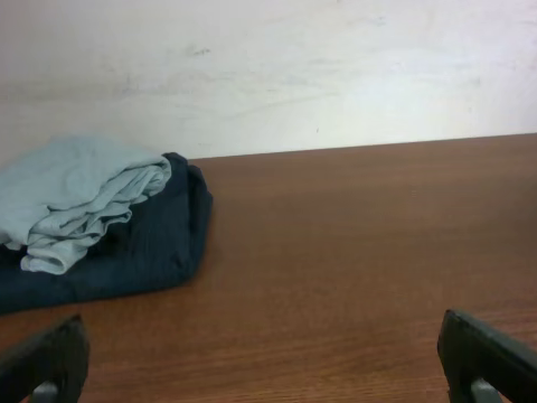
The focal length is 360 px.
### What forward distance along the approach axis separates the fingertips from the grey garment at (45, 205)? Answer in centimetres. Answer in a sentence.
Along the tool axis, the grey garment at (45, 205) sits beyond the tool tip by 21.5 centimetres.

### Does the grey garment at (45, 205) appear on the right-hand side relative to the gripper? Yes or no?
No.

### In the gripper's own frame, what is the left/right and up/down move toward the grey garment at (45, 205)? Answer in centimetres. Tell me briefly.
The gripper should go 19.6 centimetres left and 7.1 centimetres down.

